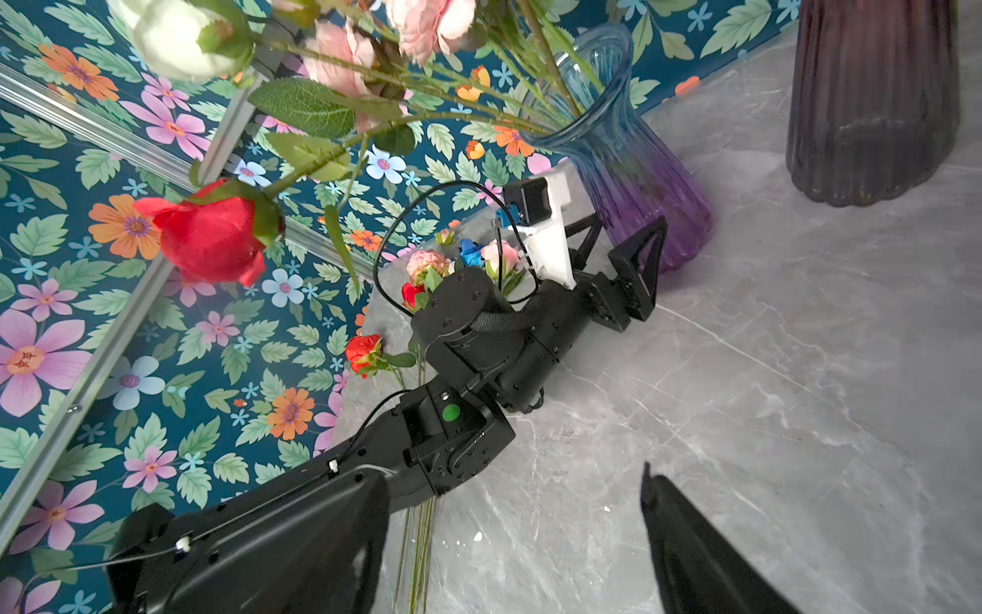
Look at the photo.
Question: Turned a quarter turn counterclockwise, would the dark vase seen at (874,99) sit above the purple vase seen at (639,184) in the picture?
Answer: Yes.

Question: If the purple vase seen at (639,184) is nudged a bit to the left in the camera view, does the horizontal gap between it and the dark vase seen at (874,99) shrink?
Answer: No.

